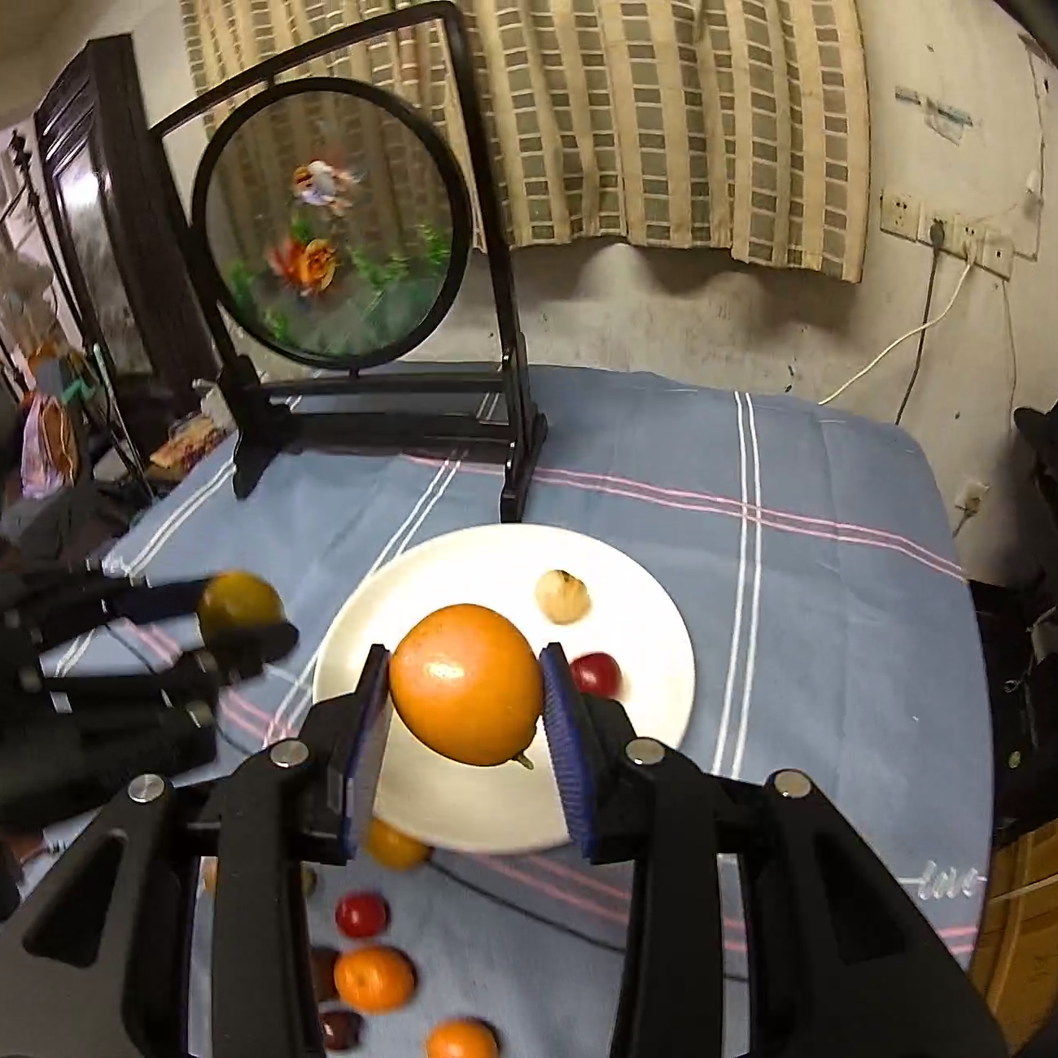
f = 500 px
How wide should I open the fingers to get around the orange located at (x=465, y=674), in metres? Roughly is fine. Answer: I'd put it at 0.04 metres.
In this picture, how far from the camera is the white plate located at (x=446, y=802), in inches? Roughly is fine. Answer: Approximately 11 inches.
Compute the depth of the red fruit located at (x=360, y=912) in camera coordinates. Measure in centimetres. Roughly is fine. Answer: I'd say 22 centimetres.
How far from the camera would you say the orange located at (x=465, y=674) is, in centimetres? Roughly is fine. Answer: Somewhere near 10 centimetres.
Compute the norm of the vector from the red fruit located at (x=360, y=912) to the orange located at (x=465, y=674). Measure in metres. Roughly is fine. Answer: 0.23 metres or so.
